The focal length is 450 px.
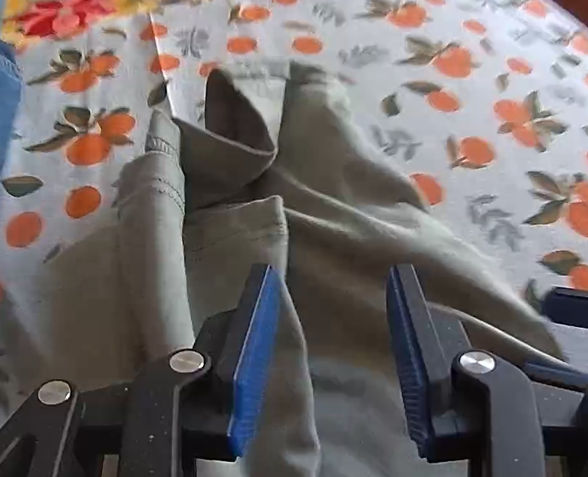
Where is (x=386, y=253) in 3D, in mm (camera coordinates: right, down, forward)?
(35, 6, 168)

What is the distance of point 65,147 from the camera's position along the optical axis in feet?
0.740

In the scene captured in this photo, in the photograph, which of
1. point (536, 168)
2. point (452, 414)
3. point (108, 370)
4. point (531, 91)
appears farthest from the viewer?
point (531, 91)

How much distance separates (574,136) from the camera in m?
0.254

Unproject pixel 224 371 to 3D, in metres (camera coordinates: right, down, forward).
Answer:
(-0.013, 0.025, 0.081)

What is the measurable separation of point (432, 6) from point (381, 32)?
3.06 inches

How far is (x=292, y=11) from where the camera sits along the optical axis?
0.315 meters

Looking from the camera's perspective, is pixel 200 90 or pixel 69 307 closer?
pixel 69 307

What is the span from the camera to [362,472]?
0.143 meters

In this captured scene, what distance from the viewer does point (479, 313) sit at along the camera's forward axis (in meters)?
0.166

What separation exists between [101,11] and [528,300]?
0.936 meters

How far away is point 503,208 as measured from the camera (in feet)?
0.709

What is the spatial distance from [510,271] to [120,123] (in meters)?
0.222

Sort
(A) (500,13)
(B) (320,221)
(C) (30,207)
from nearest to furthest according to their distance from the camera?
1. (B) (320,221)
2. (C) (30,207)
3. (A) (500,13)

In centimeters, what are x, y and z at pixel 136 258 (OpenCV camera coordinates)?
(-5.7, 0.8, 15.6)

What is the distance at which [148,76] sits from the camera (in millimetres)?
262

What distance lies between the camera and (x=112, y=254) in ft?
0.569

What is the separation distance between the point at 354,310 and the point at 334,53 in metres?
0.192

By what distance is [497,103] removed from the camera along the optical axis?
266mm

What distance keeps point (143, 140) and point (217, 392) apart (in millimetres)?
186

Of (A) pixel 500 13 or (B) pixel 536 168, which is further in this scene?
(A) pixel 500 13

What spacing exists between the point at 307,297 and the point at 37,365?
112 mm

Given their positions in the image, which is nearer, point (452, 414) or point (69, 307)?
point (452, 414)
